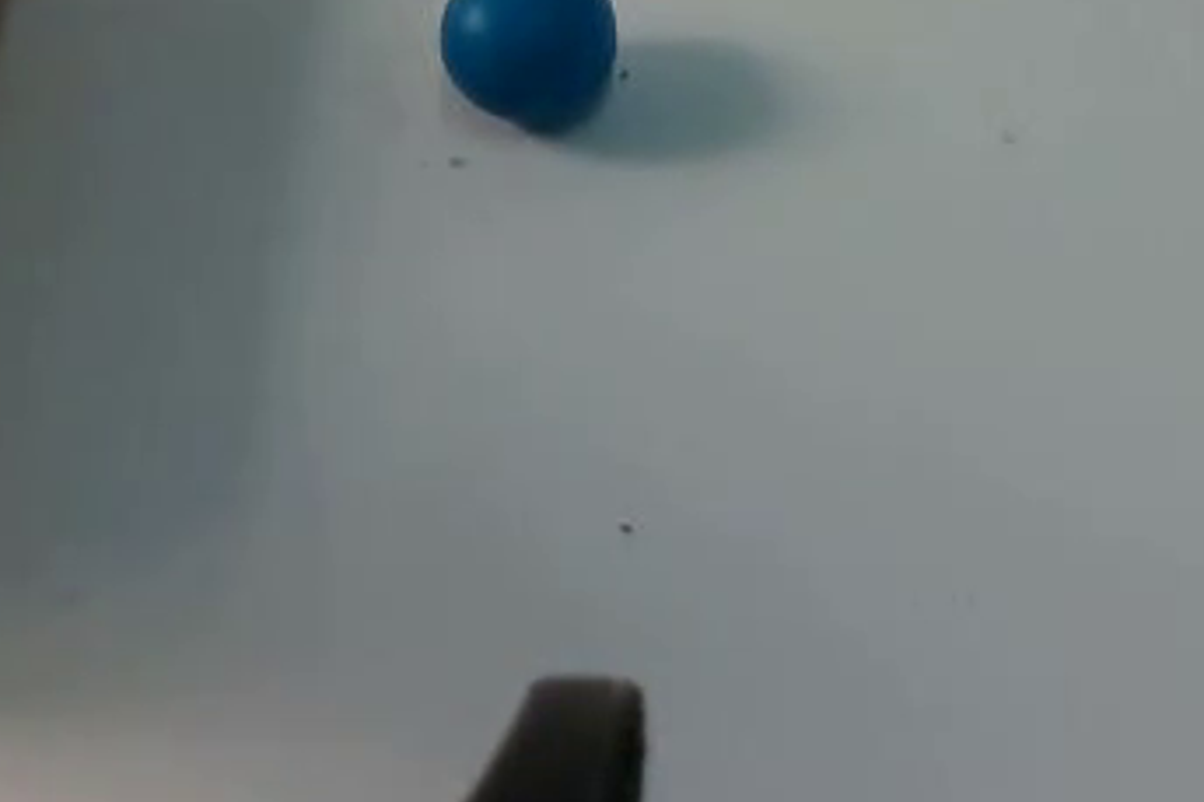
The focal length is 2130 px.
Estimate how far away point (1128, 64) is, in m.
0.54
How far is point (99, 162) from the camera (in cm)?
53.8
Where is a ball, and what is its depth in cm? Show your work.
Position in the image: (530, 33)
Edges: (442, 40), (614, 40)
Size in the image = 614 − 442 = 172 px
Physical size ≈ 4.1 cm
Depth = focal length × physical size / size in the image = 2130 × 4.1 / 172 = 50.8 cm
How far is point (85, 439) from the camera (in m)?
0.48
